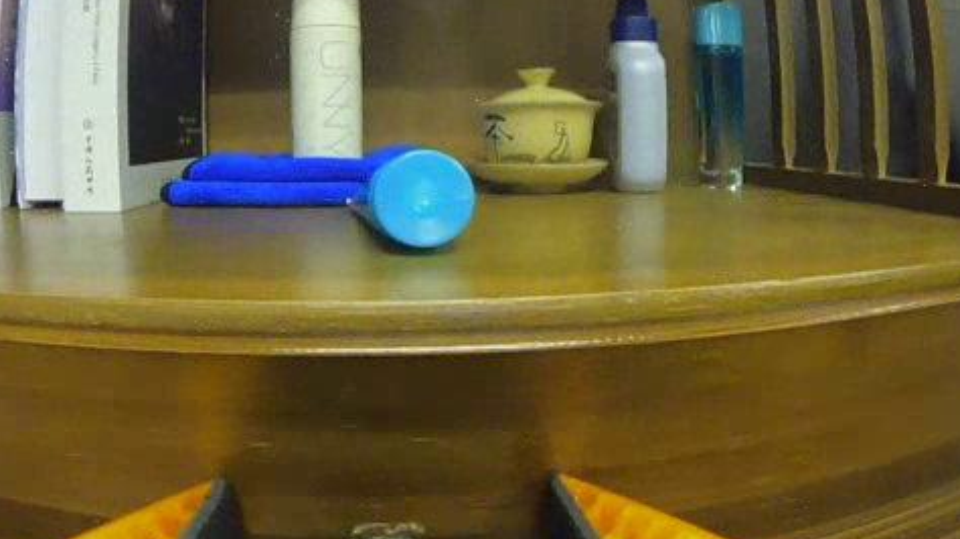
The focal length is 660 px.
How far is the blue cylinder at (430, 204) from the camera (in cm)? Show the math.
Real size ≈ 3.6 cm
Edge pixels: (368, 177), (468, 222)
Apparent size = sqrt((468 - 368)^2 + (222 - 177)^2) = 110 px
Depth = focal length * real size / apparent size = 660 * 3.6 / 110 = 21.6 cm
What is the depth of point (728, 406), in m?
0.144
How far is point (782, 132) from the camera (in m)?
0.392
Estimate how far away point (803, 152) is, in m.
0.378
